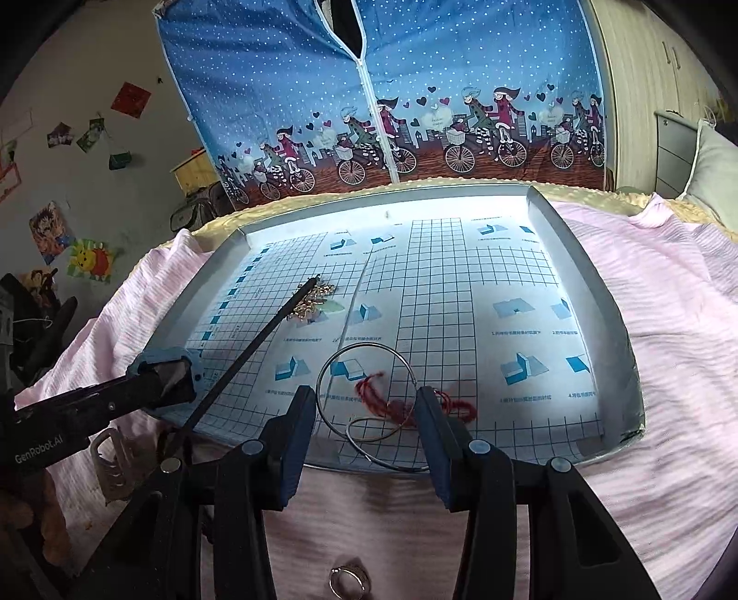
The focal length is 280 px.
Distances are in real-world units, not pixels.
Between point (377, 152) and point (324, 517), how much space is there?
0.938m

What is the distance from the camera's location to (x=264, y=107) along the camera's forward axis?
741 mm

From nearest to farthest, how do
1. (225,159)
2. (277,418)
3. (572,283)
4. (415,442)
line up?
(277,418), (415,442), (572,283), (225,159)

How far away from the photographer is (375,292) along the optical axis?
21.5 centimetres

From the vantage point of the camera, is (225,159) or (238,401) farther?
(225,159)

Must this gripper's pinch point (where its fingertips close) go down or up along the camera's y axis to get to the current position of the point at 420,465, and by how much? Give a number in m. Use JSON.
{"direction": "down", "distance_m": 0.031}

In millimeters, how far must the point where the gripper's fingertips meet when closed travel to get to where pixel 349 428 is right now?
28

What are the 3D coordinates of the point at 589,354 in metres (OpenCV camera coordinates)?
(0.133, 0.019, 0.128)

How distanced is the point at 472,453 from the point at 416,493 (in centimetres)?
5.2

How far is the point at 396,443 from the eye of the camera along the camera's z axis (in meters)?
0.132

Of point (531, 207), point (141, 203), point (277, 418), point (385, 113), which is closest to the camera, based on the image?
point (277, 418)

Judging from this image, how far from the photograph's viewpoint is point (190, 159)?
113.3 centimetres

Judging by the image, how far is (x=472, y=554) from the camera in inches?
1.59

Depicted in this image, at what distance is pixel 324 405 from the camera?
6.30 inches

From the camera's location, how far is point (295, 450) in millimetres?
84

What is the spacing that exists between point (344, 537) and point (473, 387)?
0.329ft

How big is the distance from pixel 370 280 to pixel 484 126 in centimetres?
75.9

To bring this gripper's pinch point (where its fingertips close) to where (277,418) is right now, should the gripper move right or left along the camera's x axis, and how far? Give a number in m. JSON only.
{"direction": "left", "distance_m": 0.032}

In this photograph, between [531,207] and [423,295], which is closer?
[423,295]

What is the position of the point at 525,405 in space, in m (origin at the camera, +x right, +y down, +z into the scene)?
(0.083, 0.043, 0.124)

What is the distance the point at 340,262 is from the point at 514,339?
16.6 centimetres

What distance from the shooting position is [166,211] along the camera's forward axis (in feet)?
5.780

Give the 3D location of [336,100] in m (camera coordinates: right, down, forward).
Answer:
(-0.089, -0.690, 0.686)

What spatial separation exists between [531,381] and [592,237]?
0.461ft

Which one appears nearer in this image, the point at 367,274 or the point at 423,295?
the point at 423,295

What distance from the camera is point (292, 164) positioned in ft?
2.936

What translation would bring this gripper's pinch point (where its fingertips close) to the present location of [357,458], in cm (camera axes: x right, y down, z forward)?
(-0.5, 3.2, 0.1)
